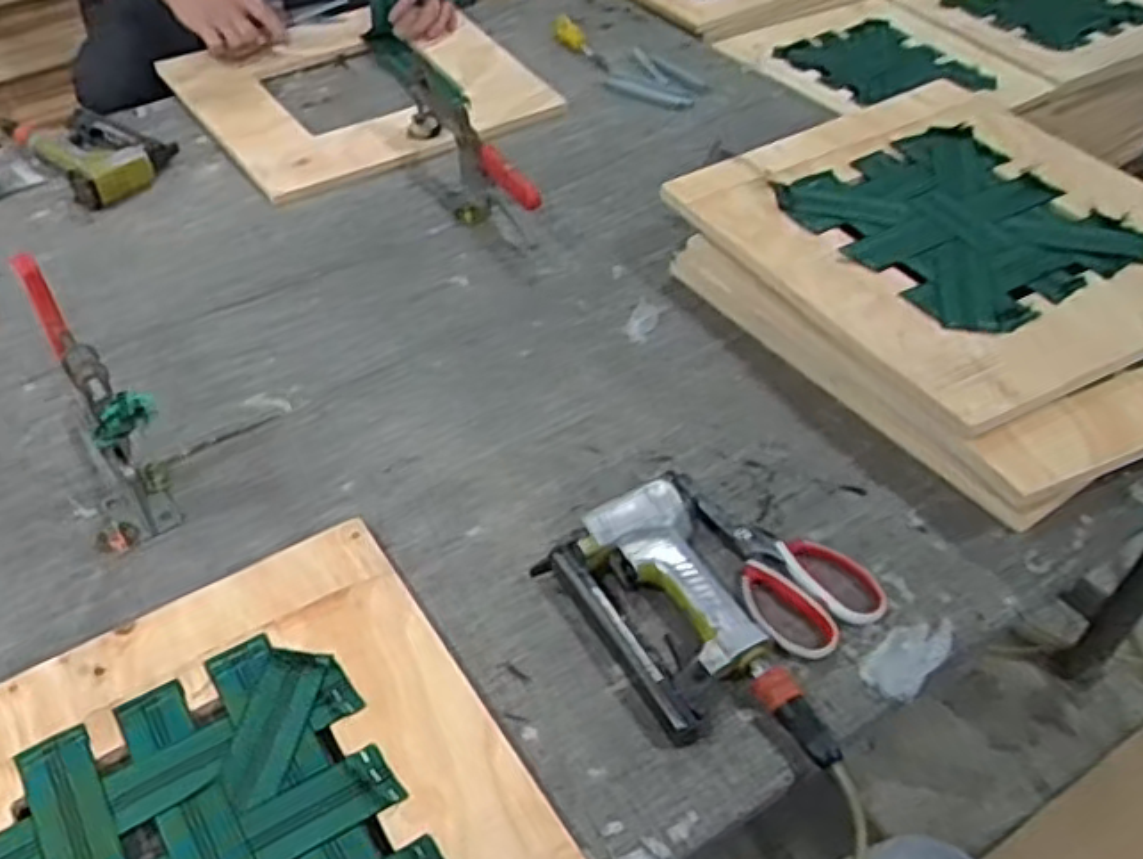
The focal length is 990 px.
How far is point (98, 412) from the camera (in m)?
0.717
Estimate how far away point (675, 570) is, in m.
0.707
